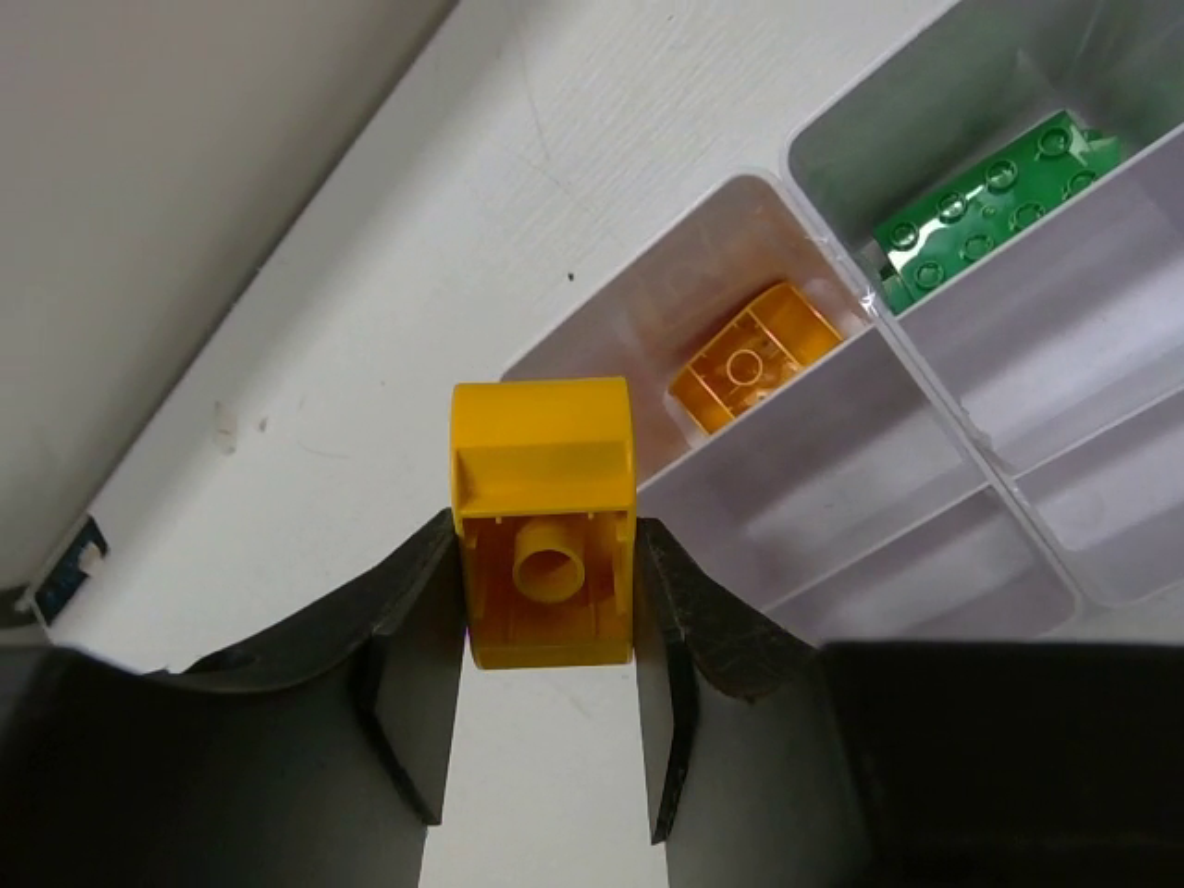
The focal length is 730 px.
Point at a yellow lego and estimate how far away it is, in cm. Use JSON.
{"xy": [544, 485], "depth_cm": 12.8}
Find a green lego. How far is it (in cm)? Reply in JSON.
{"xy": [935, 239], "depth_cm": 23.8}
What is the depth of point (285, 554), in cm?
44.2
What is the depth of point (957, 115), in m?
0.21
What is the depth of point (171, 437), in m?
0.48
